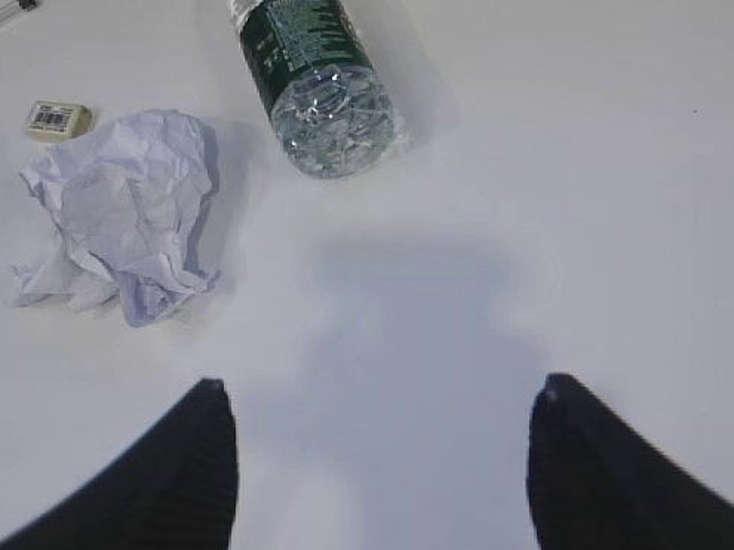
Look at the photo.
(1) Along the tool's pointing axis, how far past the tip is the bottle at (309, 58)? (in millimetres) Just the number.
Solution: 254
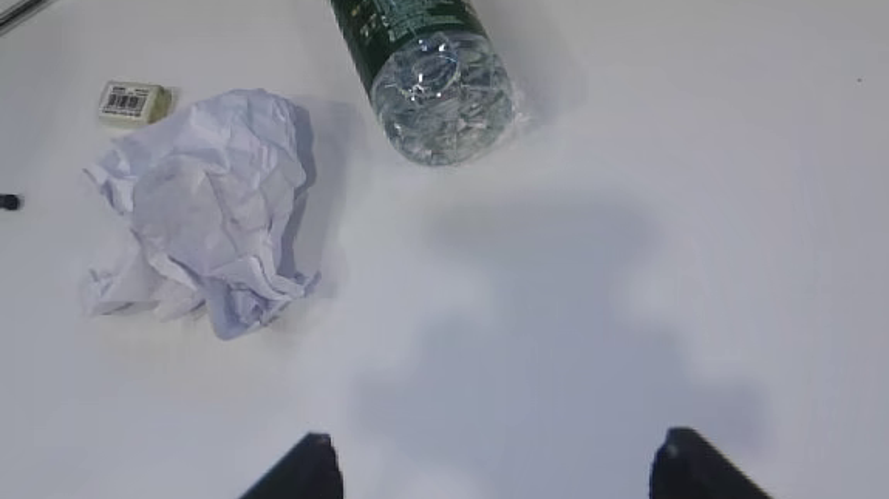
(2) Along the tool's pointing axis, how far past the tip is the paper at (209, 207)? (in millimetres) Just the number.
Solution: 208
